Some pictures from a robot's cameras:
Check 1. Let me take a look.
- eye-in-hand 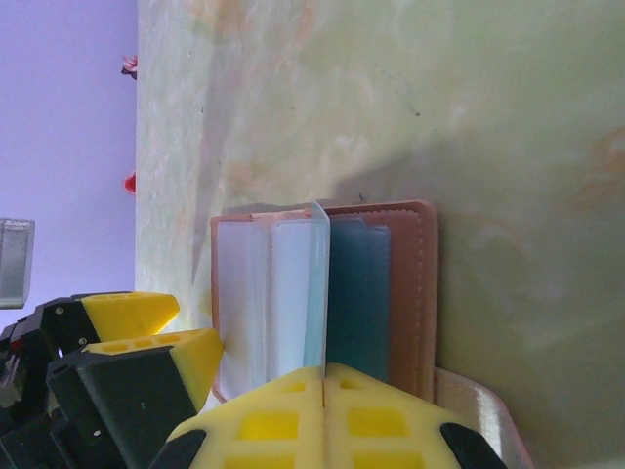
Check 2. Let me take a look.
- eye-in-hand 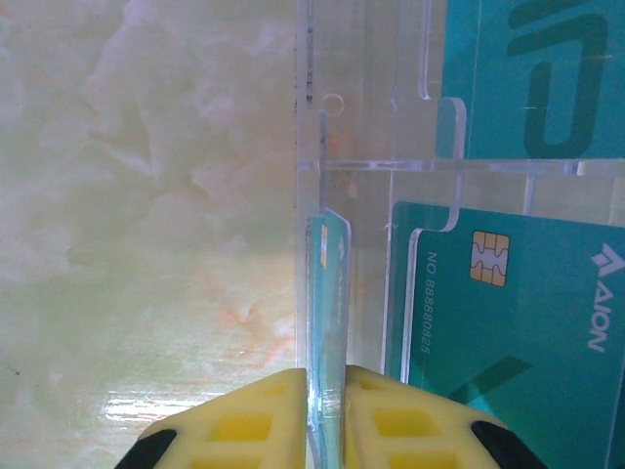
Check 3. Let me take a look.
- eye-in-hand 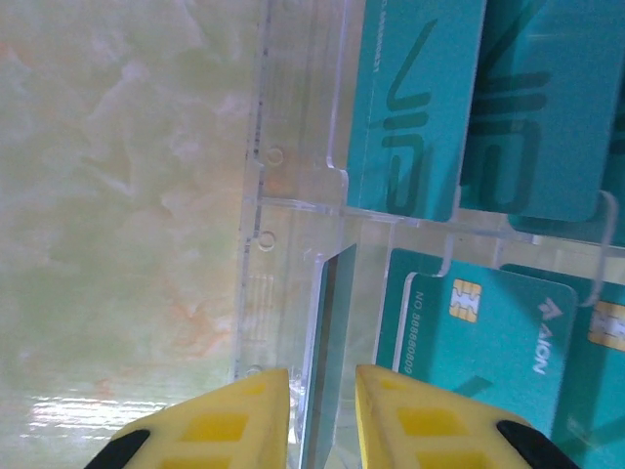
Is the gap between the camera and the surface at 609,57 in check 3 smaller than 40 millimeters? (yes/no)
No.
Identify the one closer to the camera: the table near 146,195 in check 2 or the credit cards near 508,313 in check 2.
credit cards
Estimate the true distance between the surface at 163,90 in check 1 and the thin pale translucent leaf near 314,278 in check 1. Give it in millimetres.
324
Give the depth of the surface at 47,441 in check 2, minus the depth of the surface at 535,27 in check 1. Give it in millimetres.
64
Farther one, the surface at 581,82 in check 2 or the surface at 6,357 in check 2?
surface at 6,357 in check 2
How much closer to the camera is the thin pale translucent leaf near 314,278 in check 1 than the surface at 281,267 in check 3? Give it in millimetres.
50
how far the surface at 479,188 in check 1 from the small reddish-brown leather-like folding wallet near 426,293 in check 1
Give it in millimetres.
27
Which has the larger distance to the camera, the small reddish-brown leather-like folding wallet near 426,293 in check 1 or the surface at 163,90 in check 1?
surface at 163,90 in check 1
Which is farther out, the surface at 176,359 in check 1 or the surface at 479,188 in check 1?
surface at 176,359 in check 1
